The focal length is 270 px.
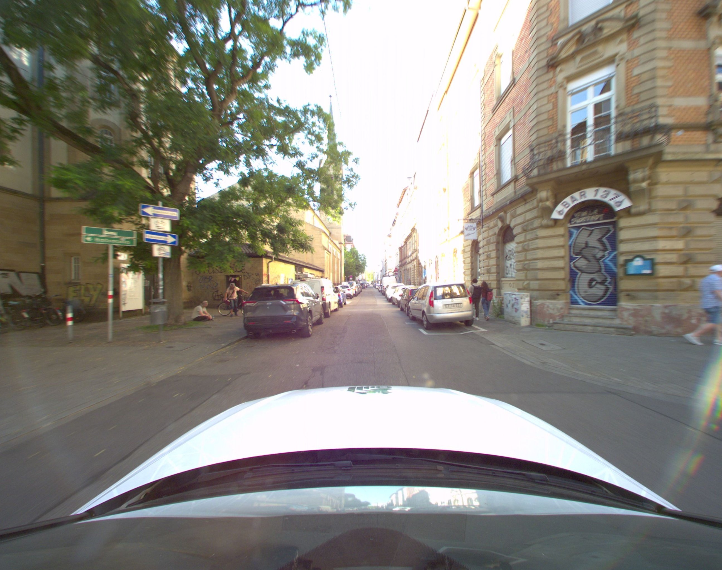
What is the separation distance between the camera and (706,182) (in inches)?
276

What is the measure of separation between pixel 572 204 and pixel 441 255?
44.0 feet

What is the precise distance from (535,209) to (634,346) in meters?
4.91

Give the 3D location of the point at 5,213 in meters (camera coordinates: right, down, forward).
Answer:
(-13.67, -2.64, 10.24)

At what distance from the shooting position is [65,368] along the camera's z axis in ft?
16.7

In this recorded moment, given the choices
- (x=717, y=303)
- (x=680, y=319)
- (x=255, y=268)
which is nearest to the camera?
(x=717, y=303)

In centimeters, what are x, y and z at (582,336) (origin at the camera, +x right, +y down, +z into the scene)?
(581, 141, 727)

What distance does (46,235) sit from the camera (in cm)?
1141

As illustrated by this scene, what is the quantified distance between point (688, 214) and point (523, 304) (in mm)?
4457

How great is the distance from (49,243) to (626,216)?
20968mm

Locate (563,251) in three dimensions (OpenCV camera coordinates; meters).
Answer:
(6.20, -0.98, 8.47)

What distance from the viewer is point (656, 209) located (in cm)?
702

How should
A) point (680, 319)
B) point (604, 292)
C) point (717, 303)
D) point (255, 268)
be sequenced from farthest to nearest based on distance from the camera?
point (255, 268) > point (604, 292) > point (680, 319) > point (717, 303)

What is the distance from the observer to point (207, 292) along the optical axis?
54.7 ft

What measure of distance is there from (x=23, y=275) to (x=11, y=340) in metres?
5.36

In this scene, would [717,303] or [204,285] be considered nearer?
[717,303]

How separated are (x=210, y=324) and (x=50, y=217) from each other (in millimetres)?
8783

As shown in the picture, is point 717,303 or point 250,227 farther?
point 250,227

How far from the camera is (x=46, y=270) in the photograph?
1138 cm

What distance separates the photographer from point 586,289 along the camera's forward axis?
834 centimetres

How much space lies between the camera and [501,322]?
10.1 metres

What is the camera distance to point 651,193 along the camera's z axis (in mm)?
7076

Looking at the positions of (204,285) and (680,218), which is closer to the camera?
(680,218)
